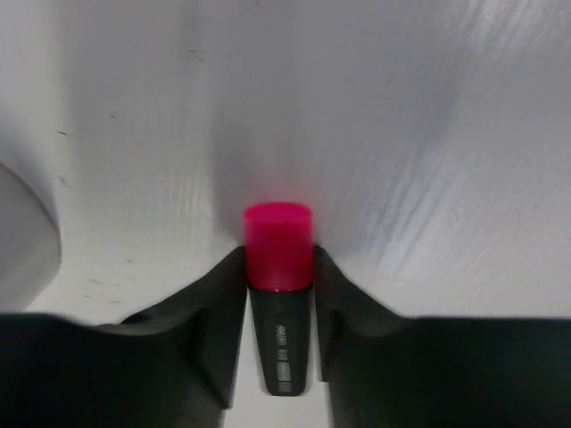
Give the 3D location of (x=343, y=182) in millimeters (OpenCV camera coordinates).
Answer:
(19, -11, 132)

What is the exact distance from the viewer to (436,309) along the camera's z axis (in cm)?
16.2

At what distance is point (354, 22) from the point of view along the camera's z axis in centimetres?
10.7

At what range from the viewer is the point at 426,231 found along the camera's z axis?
0.14m

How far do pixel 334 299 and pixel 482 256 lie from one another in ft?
0.29

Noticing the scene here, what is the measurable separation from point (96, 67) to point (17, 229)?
67 mm

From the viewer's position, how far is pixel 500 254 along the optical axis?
0.15 m

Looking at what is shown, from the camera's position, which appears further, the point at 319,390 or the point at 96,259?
the point at 96,259

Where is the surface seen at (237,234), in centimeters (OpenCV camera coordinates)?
(-2.3, 0.9, 14.6)

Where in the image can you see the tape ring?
[22,232]

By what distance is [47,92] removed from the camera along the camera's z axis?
12.0cm

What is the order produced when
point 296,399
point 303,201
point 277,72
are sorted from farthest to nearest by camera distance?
point 296,399
point 303,201
point 277,72

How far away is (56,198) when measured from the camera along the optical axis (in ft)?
0.46

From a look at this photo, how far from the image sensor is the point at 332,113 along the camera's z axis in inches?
4.73

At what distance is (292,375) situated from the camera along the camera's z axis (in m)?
0.14

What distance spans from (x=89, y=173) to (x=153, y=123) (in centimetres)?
3.5

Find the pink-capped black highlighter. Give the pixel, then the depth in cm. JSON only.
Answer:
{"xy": [278, 245], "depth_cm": 12.5}

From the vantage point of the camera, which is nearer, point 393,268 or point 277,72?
point 277,72

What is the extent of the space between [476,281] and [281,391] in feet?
0.32
